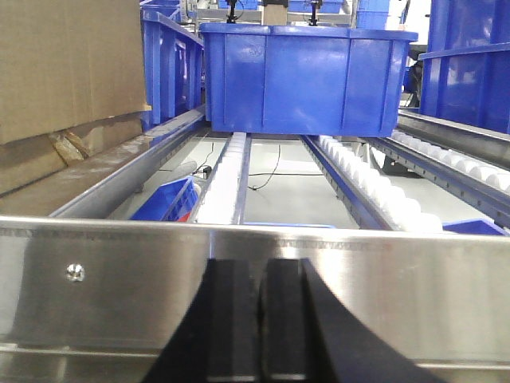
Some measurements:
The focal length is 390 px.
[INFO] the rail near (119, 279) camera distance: 20.5 cm
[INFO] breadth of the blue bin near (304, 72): 18.1 cm
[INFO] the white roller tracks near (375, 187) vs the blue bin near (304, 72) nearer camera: the white roller tracks
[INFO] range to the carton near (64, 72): 33.6 cm
